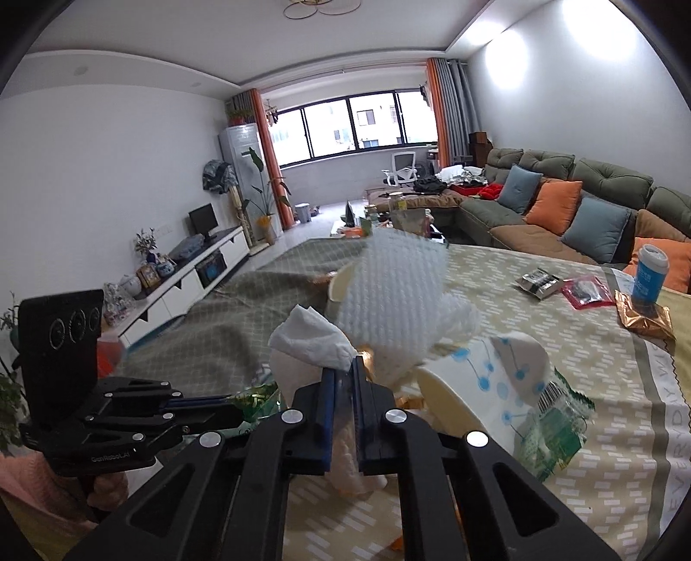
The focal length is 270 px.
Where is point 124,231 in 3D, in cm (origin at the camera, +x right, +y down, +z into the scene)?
(-174.2, -52.1, 154.6)

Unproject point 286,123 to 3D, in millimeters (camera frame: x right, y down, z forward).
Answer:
(-1044, -3328, 4215)

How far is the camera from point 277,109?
399.5cm

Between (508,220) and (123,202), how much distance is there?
2930 millimetres

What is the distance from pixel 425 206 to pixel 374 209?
58.4 cm

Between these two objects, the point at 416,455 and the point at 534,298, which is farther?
the point at 534,298

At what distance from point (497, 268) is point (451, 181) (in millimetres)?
2629

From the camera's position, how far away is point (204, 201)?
2676mm

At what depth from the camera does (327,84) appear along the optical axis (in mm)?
3458

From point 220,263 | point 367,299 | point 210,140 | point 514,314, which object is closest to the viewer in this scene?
point 367,299

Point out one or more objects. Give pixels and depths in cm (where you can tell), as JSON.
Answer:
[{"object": "silver packet", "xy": [540, 280], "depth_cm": 26.6}, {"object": "white tissue", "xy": [311, 338], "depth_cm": 11.7}, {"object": "gold packet", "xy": [643, 319]}, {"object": "green sofa", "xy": [604, 181]}, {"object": "blue-white cup", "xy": [650, 276]}, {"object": "red packet", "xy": [587, 291]}]

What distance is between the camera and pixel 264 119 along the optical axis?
309.6 centimetres

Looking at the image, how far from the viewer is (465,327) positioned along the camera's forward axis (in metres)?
0.216

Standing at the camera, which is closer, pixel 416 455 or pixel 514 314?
pixel 416 455

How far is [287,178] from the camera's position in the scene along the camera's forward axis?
460.7 cm

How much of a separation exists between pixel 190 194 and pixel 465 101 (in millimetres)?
3730

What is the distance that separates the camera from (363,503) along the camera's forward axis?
0.417 feet

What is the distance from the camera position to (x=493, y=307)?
26.4cm
